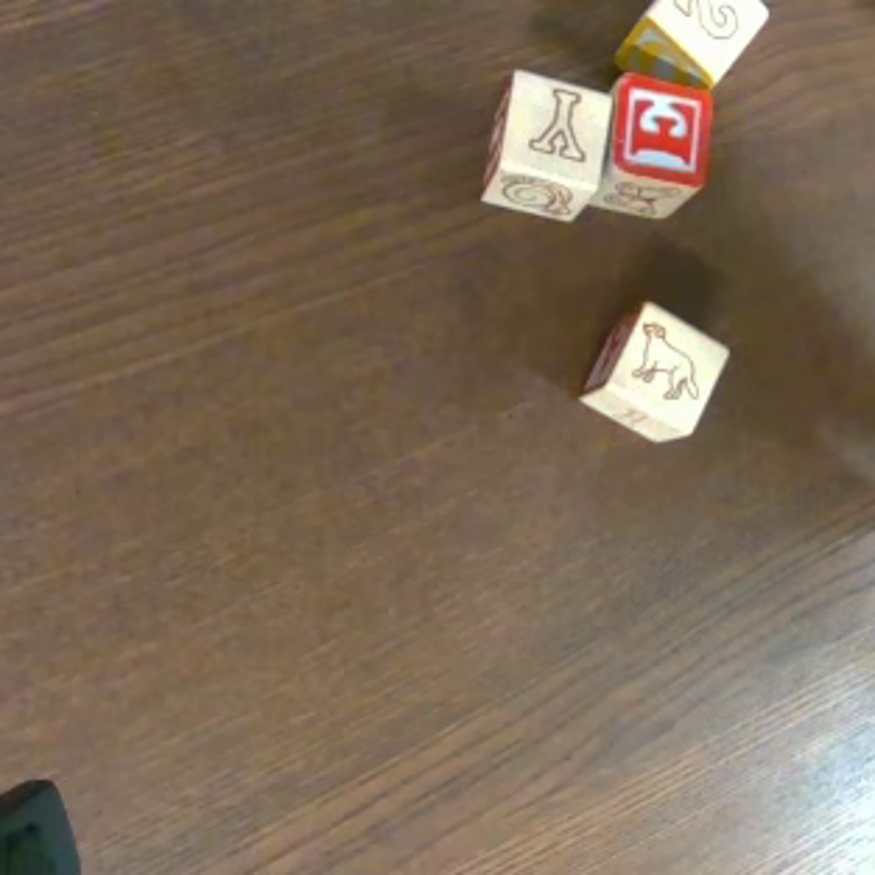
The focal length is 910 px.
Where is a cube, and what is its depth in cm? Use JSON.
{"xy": [552, 138], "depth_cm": 26.2}
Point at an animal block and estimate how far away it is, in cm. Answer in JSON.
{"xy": [686, 43], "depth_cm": 27.2}
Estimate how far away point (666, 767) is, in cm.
29.8
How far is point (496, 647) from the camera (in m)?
0.286
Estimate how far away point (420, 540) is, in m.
0.282
